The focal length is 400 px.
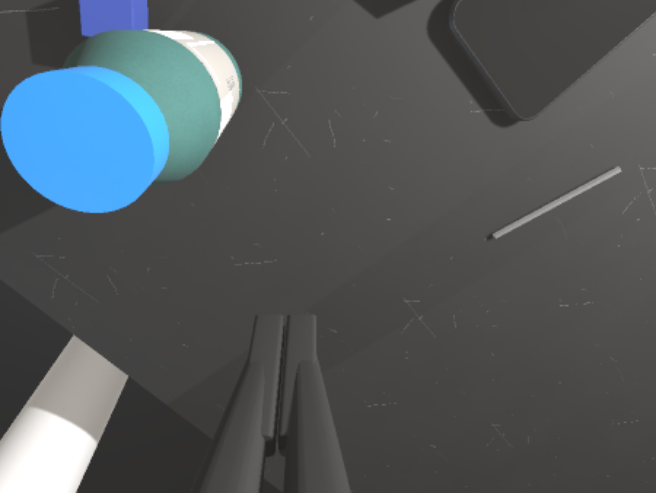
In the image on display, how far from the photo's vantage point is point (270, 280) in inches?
10.00

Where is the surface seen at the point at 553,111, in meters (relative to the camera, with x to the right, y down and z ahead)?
(0.124, -0.074, 0.221)

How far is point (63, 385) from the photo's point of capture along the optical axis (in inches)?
17.86

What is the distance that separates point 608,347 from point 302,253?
0.833 ft

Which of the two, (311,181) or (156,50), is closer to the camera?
(156,50)

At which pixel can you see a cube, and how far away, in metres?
[110,8], 0.160 metres

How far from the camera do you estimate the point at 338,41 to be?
0.193 metres

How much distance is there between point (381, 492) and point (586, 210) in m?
0.302

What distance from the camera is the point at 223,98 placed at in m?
0.137

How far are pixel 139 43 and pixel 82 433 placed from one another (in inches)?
18.34

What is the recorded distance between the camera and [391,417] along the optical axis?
32.7cm

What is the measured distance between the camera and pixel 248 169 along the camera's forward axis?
219mm

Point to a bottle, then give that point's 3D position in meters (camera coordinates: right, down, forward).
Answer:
[115,123], at (-0.044, -0.026, 0.082)

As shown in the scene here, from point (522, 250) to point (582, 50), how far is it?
11.8 centimetres

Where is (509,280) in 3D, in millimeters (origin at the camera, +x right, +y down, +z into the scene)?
(123, 23, 273)

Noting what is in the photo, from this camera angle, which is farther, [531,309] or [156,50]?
[531,309]

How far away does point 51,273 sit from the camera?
0.236 meters

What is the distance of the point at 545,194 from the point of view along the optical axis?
245mm
